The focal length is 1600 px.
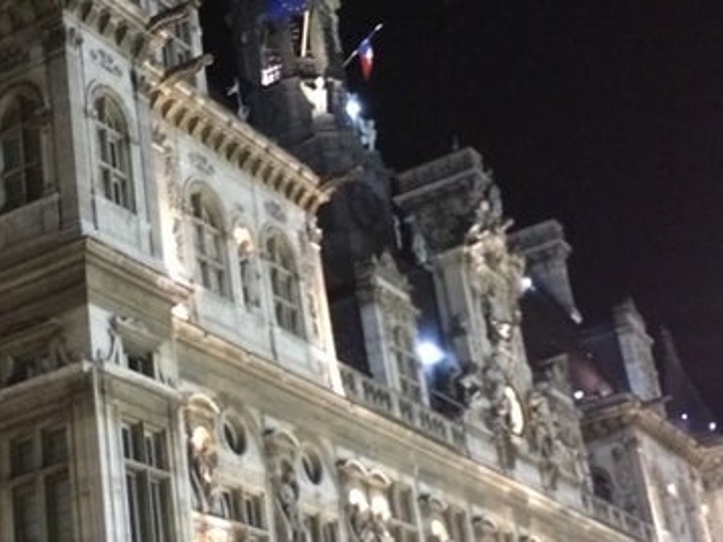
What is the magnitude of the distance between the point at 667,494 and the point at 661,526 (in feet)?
9.88

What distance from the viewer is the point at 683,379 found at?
77.4 meters

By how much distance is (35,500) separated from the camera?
87.7 feet

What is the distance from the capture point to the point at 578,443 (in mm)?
53117

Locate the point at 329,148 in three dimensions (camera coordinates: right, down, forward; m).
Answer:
(-1.02, -3.86, 50.37)

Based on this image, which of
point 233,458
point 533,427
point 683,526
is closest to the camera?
point 233,458

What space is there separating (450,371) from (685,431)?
21700 millimetres

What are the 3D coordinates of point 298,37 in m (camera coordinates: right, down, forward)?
(-2.09, -7.77, 53.09)

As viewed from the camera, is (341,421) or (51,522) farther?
(341,421)

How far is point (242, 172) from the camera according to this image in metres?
37.9

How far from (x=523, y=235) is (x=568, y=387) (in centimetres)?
1755

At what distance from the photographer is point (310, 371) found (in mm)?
37356

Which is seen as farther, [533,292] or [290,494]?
[533,292]

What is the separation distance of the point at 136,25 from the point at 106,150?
3083mm

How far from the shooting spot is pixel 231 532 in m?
31.7

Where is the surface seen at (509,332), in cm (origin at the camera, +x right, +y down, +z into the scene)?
(459, 192, 4985)

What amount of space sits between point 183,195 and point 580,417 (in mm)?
26266

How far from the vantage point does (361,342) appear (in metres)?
42.8

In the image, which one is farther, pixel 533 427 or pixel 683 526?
pixel 683 526

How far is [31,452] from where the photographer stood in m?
27.1

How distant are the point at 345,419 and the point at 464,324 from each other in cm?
1092

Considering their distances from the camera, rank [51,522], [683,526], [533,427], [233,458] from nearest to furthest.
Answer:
[51,522] < [233,458] < [533,427] < [683,526]

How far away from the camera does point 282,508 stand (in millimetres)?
33965
